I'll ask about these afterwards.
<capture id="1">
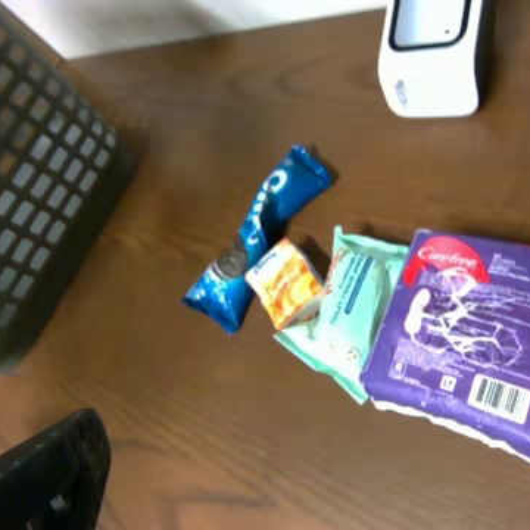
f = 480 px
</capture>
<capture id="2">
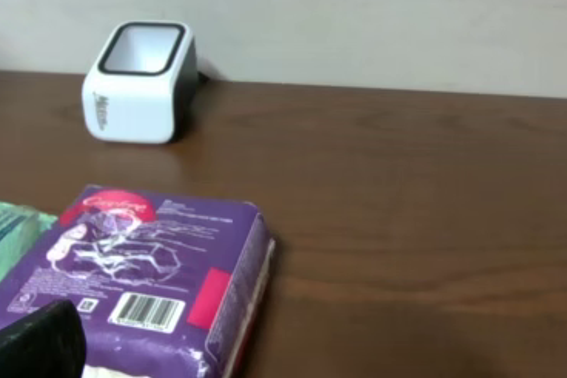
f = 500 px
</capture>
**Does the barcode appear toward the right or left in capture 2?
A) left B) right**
A

